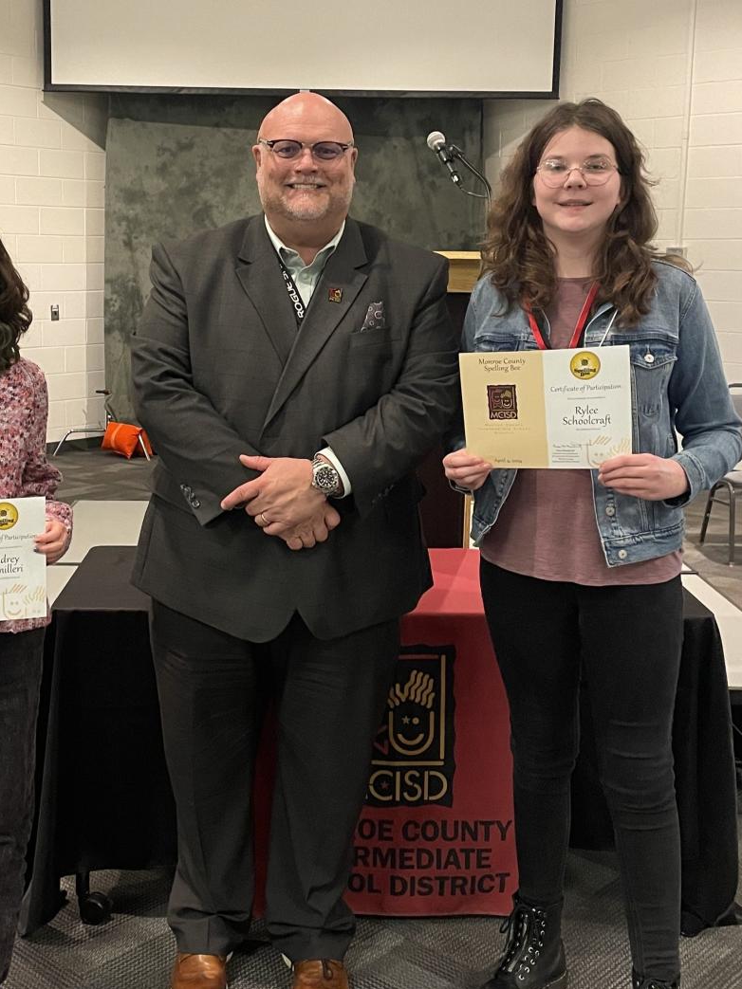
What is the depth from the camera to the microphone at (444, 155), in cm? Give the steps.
Edges: (429, 133), (462, 181)
Real span parallel to the image plane ≈ 18.2 cm
Span in pixels = sqrt((462 - 429)^2 + (181 - 133)^2) = 58 px
Focal length ≈ 1160 px
Depth = focal length * real span / span in pixels = 1160 * 18.2 / 58 = 364.0 cm
